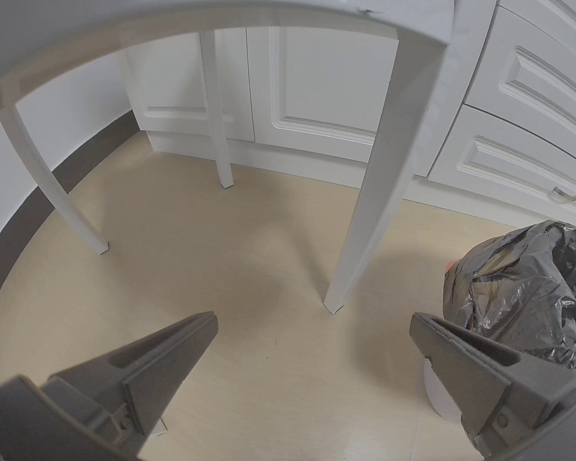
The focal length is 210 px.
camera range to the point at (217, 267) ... 38 cm.
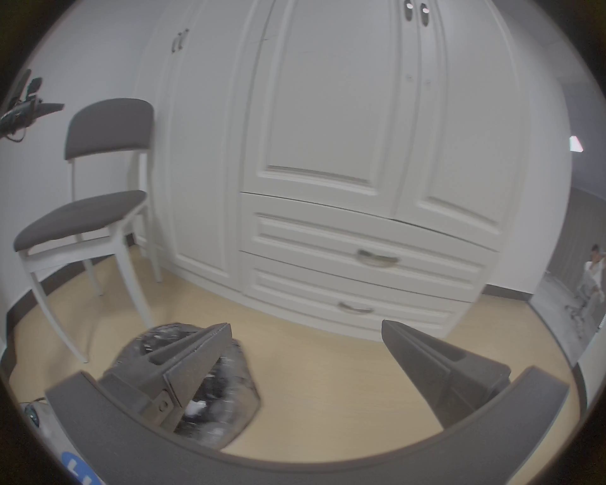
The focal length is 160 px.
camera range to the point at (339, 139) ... 32 cm.
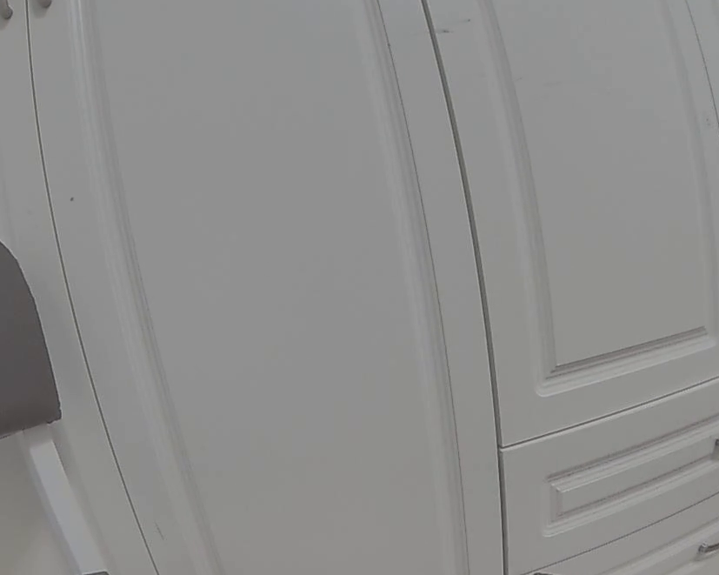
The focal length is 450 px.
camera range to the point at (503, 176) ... 45 cm.
